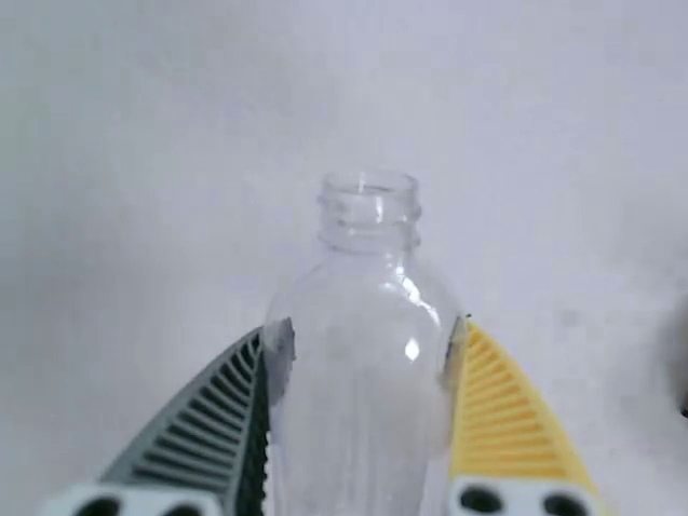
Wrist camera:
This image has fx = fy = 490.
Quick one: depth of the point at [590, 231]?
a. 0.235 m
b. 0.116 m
a
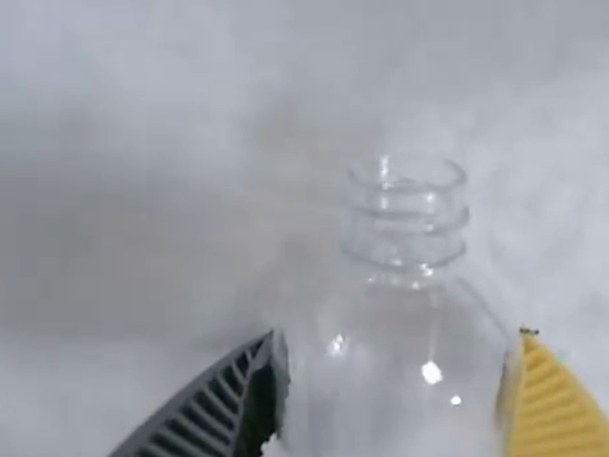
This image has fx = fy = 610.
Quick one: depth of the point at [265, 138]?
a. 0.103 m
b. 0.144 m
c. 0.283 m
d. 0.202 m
a
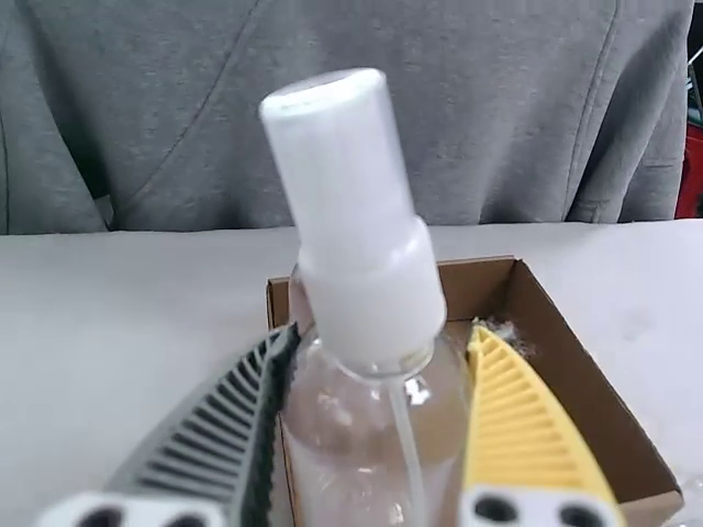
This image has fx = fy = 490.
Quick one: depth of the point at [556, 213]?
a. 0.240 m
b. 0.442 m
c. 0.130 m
b
